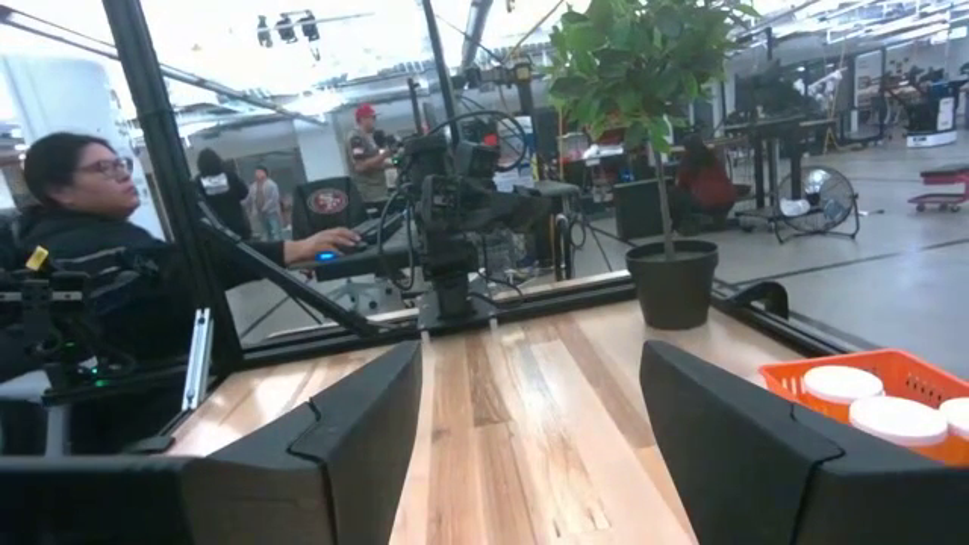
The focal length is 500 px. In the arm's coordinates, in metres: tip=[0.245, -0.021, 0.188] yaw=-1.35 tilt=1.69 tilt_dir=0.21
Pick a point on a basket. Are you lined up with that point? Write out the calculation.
Basket: at (916, 380)
Spot straight below the gripper: below the picture
Error right in the picture ≈ 0.304 m
Error up in the picture ≈ 0.246 m
Picture right, in the arm's axes = (cos(yaw), sin(yaw)) = (cos(-1.35), sin(-1.35)) = (0.219, -0.976)
Picture up, in the arm's axes = (-sin(yaw), cos(yaw)) = (0.976, 0.219)
Move = error right × picture right + error up × picture up = 0.304 × (0.219, -0.976) + 0.246 × (0.976, 0.219) = (0.307, -0.243) m
Goal = tip + move = (0.245, -0.021) + (0.307, -0.243) = (0.552, -0.264) m
Distance to move = √(0.307² + (-0.243)²) = 0.392 m
Lined up (within 0.02 m)? 0.392 ≥ 0.02, so no
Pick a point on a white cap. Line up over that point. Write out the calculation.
White cap: at (842, 385)
Spot straight below the gripper: below the picture
Error right in the picture ≈ 0.223 m
Error up in the picture ≈ 0.212 m
Picture right, in the arm's axes = (cos(yaw), sin(yaw)) = (cos(-1.35), sin(-1.35)) = (0.219, -0.976)
Picture up, in the arm's axes = (-sin(yaw), cos(yaw)) = (0.976, 0.219)
Move = error right × picture right + error up × picture up = 0.223 × (0.219, -0.976) + 0.212 × (0.976, 0.219) = (0.256, -0.171) m
Goal = tip + move = (0.245, -0.021) + (0.256, -0.171) = (0.501, -0.192) m
Distance to move = √(0.256² + (-0.171)²) = 0.308 m
Already lined up (within 0.02 m)? 0.308 ≥ 0.02, so no
